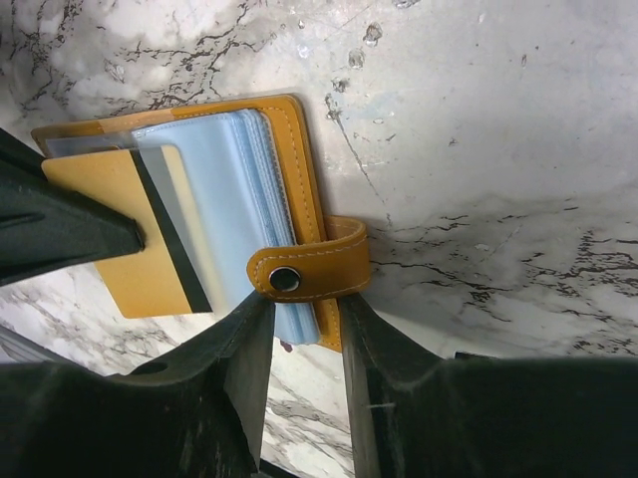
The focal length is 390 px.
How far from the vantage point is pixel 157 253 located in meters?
0.17

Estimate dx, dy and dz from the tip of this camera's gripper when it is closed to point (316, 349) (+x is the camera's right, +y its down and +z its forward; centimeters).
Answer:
(0.3, 3.1, 3.3)

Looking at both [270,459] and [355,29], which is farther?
[270,459]

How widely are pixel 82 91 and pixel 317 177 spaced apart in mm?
123

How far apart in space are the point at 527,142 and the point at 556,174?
1.0 cm

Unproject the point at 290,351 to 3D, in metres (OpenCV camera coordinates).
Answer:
(-0.016, 0.054, 0.195)

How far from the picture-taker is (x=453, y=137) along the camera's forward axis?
0.329 ft

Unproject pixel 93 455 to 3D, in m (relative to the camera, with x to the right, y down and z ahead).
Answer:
(-0.024, 0.022, 0.040)

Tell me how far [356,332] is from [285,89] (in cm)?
7.5

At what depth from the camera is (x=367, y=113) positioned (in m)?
0.11

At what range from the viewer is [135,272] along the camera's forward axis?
177 millimetres

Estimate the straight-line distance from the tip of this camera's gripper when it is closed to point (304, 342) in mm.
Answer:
24

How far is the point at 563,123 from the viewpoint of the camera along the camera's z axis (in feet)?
0.28

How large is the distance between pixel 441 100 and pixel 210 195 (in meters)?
0.09

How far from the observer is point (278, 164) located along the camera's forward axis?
12.6 cm

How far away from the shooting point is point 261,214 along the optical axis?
0.13m

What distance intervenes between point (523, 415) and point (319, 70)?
102 mm

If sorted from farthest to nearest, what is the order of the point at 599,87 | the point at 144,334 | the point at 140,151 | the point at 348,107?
the point at 144,334, the point at 140,151, the point at 348,107, the point at 599,87

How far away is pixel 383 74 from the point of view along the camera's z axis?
10.1 cm

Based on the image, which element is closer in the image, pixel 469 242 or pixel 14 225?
pixel 469 242

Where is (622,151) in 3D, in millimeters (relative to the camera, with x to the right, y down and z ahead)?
(65, -19, 83)

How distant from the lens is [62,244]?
15.6cm

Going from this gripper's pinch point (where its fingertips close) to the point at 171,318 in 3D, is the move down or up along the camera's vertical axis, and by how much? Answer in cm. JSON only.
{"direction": "down", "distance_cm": 2.9}

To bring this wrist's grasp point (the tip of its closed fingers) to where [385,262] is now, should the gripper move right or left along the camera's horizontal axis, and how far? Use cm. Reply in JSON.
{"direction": "right", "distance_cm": 2.7}

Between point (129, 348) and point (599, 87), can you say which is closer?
point (599, 87)

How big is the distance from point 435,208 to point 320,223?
1.51 inches

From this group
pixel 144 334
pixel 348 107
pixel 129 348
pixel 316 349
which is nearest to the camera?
pixel 348 107
